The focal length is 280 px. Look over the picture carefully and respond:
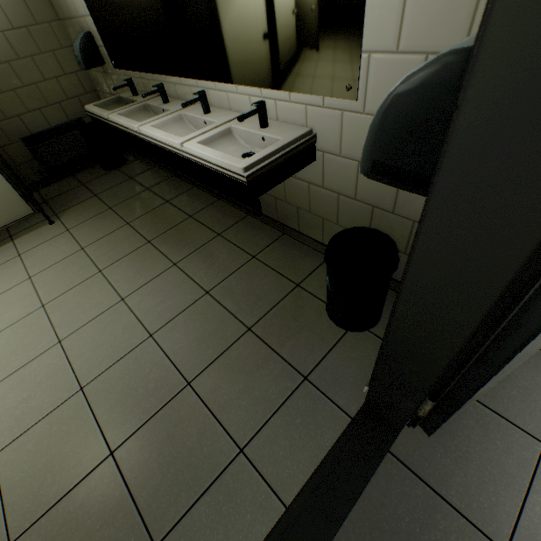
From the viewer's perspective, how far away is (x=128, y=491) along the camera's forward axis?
4.53 ft

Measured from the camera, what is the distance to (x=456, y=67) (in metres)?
0.51

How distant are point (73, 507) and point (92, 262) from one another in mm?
1921

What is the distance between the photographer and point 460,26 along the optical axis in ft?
3.20

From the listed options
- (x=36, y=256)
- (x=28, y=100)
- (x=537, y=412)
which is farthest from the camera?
(x=28, y=100)

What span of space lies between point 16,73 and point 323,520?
5138 mm

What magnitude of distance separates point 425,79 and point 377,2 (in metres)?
0.88

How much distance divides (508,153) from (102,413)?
210 centimetres

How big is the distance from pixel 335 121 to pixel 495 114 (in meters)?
1.24

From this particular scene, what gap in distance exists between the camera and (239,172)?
4.79ft

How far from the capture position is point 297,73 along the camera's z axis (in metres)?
1.53

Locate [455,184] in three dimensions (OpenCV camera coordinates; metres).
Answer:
(0.35, -0.17, 0.54)

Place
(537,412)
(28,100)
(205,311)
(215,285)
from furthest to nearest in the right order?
(28,100), (215,285), (205,311), (537,412)

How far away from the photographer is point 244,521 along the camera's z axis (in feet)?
4.10

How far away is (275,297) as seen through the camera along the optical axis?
2.08 metres

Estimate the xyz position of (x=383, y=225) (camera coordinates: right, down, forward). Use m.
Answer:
(0.69, -0.28, 1.72)

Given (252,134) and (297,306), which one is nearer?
(252,134)

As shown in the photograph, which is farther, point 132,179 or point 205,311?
point 132,179

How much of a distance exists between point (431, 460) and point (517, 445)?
40 centimetres

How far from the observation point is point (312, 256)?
7.59 ft

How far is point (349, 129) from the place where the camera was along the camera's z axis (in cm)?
151

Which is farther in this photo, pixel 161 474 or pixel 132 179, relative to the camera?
pixel 132 179

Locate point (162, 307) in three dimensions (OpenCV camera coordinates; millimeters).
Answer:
(-833, 284, 2149)
